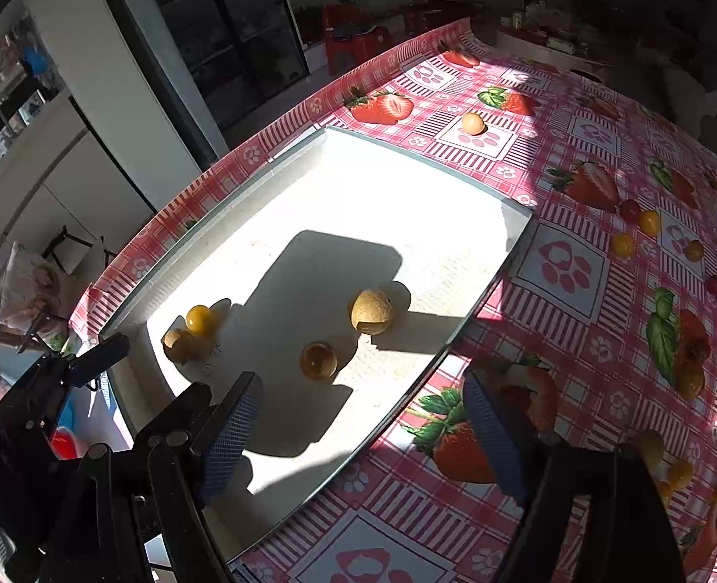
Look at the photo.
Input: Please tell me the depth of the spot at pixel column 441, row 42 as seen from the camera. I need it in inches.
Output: The camera is 14.9 inches from the spot at pixel column 441, row 42.
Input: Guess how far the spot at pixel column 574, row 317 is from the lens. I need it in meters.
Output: 0.168 meters from the camera.
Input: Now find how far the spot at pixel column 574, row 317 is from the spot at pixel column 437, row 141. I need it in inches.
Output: 8.4 inches or so.
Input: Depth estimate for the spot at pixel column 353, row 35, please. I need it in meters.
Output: The spot at pixel column 353, row 35 sits about 1.424 meters away.
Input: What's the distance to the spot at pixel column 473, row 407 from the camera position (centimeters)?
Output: 9.7 centimeters, roughly.
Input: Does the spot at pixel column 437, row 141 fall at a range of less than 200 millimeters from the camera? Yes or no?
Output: no
